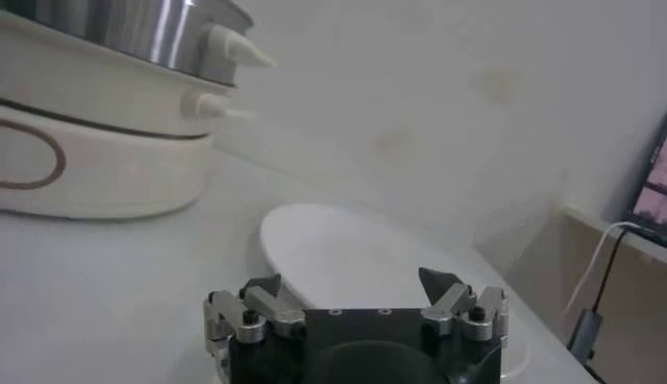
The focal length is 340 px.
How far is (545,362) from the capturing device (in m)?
0.379

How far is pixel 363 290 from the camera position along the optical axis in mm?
372

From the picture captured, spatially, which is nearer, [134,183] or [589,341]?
[134,183]

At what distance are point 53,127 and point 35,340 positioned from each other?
0.151 meters

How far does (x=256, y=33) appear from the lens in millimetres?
669

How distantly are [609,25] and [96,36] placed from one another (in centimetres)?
83.2

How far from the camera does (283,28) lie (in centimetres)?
67.0

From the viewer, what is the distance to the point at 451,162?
2.343ft

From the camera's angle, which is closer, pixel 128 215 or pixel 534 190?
pixel 128 215

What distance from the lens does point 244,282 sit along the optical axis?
311 mm

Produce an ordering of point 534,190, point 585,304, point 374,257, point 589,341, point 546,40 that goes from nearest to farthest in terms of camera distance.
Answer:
1. point 374,257
2. point 589,341
3. point 585,304
4. point 546,40
5. point 534,190

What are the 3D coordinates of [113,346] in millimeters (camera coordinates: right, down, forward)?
(-133, 89, 203)

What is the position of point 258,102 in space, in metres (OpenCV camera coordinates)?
(-0.155, -0.192, 0.689)

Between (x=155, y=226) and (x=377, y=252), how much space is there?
0.284 m

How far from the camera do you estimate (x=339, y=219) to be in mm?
505

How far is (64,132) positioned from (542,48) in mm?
767

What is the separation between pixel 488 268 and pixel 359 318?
0.570 meters

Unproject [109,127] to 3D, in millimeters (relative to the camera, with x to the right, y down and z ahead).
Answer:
(-185, -58, 278)

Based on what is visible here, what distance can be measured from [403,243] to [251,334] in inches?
16.09

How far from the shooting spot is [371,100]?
2.251 ft

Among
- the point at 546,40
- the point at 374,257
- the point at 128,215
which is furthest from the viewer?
the point at 546,40

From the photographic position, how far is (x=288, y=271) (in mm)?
316

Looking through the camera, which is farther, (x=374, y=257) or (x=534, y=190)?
(x=534, y=190)
